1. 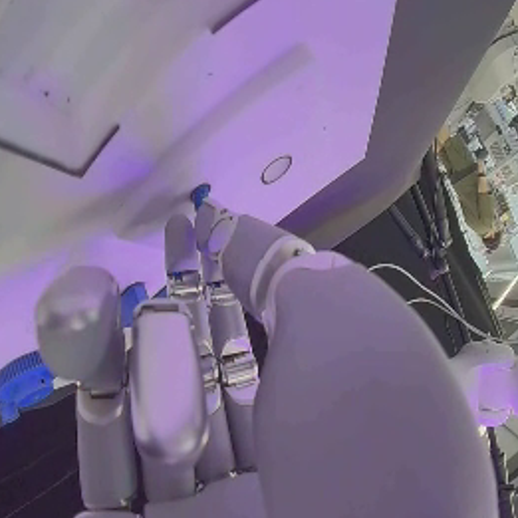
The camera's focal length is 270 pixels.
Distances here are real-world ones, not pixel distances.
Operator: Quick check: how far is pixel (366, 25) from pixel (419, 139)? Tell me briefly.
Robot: Roughly 248 mm.
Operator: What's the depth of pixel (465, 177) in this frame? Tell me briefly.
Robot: Depth: 2198 mm.
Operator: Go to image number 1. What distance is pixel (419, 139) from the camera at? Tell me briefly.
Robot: 291 mm, roughly.
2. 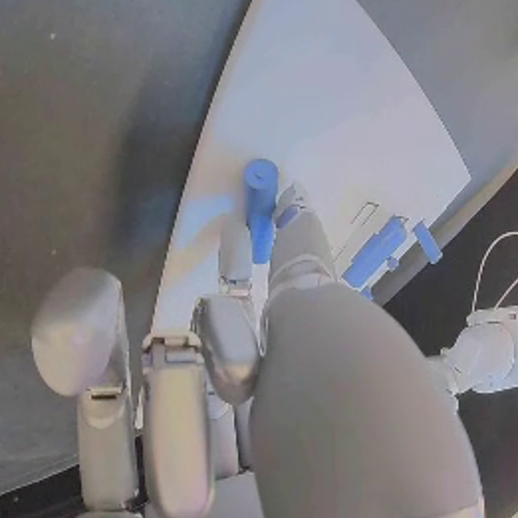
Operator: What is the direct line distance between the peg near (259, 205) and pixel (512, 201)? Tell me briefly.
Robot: It's about 813 mm.
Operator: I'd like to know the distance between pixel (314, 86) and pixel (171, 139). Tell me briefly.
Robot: That's roughly 55 mm.
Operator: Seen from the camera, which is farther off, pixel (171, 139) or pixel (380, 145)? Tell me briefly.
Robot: Pixel (380, 145) lies farther out.
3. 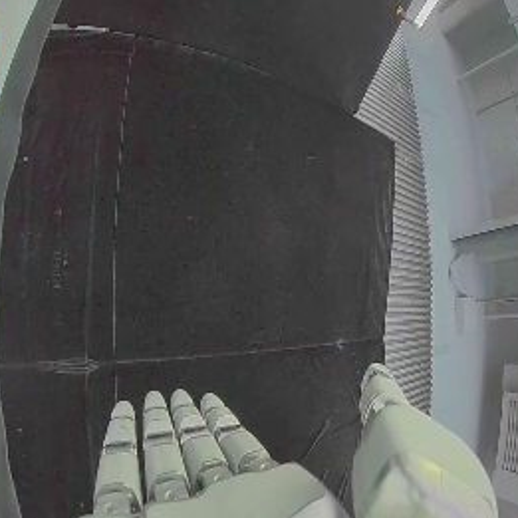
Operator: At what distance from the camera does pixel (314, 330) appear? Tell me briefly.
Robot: Depth: 949 mm.
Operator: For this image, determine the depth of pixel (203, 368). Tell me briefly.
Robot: Estimated at 783 mm.
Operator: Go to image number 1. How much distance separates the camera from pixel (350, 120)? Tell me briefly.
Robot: I'd say 167 mm.
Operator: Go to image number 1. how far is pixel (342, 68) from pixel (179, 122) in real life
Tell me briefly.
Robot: Roughly 82 mm.
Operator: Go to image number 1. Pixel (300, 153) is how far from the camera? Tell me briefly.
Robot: Around 171 mm.
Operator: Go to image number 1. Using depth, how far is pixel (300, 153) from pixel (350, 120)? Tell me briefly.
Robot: ~39 mm
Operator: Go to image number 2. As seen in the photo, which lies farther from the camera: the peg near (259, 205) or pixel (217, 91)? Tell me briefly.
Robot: The peg near (259, 205) is the more distant one.
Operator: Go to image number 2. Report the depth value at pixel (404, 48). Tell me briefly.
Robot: I'd estimate 98 mm.
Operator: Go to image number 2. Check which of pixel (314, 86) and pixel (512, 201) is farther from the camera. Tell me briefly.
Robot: Pixel (512, 201), I'd say.
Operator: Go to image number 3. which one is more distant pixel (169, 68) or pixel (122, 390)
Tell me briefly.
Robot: Pixel (169, 68) is further.
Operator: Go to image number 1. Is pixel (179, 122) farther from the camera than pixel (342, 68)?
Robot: No
